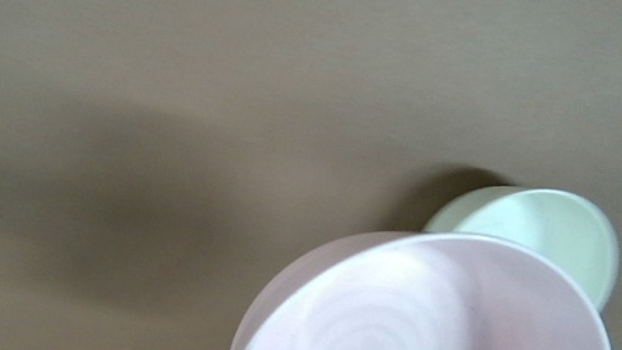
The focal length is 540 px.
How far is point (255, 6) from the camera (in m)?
0.277
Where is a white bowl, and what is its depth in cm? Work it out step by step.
Pixel: (552, 221)
Edges: (464, 196), (617, 265)
Span in pixels = √((617 - 464)² + (265 - 196)²) = 168 px
True span ≈ 10.2 cm
Distance from the camera = focal length · true span / span in pixels = 540 · 10.2 / 168 = 32.8 cm
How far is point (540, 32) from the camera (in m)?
0.299
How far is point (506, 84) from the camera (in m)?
0.308
